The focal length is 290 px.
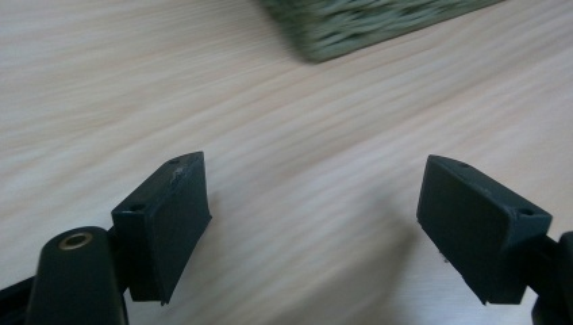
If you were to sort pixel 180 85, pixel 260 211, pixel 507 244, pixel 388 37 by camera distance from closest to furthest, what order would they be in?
1. pixel 507 244
2. pixel 260 211
3. pixel 180 85
4. pixel 388 37

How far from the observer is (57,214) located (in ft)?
0.329

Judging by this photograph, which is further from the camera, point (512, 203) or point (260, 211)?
point (260, 211)

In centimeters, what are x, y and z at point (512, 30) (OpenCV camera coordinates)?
(12.6, -7.3, 16.2)

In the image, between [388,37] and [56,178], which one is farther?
[388,37]

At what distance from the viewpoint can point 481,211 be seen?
0.223ft

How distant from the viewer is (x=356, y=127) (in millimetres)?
124

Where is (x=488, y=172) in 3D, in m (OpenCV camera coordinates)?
(0.082, 0.004, 0.118)

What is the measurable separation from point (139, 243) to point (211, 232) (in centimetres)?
4.0

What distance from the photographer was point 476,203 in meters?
0.069

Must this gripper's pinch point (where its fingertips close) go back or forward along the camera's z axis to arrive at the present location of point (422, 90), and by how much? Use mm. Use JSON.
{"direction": "forward", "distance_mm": 23}

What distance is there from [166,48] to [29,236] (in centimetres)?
9.5

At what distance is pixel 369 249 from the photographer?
101 mm

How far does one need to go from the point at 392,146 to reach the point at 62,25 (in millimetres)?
167

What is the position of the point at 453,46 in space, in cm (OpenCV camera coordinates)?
(8.7, -6.1, 15.2)

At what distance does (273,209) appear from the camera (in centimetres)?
10.6

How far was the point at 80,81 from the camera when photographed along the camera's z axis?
0.419ft

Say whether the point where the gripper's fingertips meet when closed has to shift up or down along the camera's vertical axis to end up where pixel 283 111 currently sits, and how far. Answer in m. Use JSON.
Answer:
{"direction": "up", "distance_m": 0.029}

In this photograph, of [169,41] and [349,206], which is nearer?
[349,206]

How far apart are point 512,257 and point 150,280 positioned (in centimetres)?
7.9

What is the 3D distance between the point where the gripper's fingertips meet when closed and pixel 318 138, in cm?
1.9

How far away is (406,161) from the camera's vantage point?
11.8cm

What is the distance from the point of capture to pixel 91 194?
10.4 centimetres

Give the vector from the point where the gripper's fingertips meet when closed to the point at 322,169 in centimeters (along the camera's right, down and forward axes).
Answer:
(0.4, -0.5, 0.1)

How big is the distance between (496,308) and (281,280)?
65mm

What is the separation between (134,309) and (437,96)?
14.3 cm

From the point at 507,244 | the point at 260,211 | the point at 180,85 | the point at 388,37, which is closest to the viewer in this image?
the point at 507,244
